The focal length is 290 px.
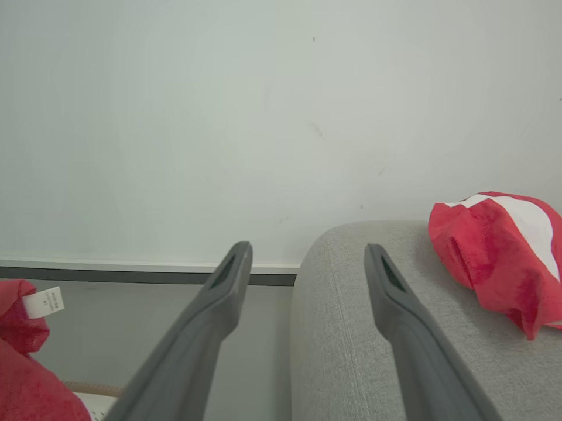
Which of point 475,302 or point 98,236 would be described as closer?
point 475,302

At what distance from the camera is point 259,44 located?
21.85 inches

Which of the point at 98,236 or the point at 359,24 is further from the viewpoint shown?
the point at 98,236

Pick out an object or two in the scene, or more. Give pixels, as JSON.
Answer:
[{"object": "grey seat", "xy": [465, 351]}]

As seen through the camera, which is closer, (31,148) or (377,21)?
(377,21)

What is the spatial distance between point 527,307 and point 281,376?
19.17 inches

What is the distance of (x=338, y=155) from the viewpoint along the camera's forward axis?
64.2cm

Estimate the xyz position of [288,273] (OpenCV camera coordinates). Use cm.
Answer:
(2.1, 17.3, 77.8)

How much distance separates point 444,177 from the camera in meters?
0.66

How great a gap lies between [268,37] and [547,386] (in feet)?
2.05

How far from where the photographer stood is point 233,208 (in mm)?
703

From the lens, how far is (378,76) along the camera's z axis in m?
0.57

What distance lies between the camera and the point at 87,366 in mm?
575

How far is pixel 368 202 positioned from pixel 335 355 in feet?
1.59

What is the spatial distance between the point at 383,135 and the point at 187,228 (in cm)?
51.2

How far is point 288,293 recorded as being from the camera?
30.54 inches

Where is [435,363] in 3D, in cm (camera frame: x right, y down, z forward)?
(3.5, 3.5, 5.9)

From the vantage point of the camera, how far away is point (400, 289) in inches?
3.25
